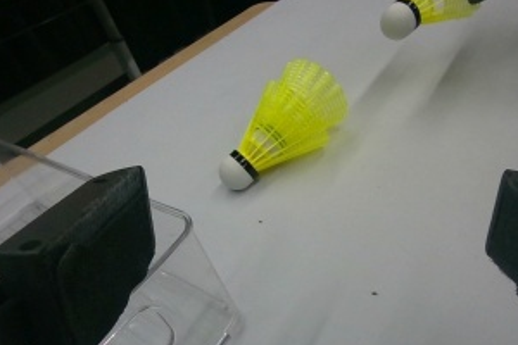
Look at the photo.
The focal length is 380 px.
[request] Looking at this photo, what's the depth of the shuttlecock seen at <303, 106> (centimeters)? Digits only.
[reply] 28.2
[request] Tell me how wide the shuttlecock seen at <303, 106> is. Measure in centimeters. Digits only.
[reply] 5.3
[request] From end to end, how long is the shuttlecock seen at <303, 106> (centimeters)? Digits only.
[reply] 11.1
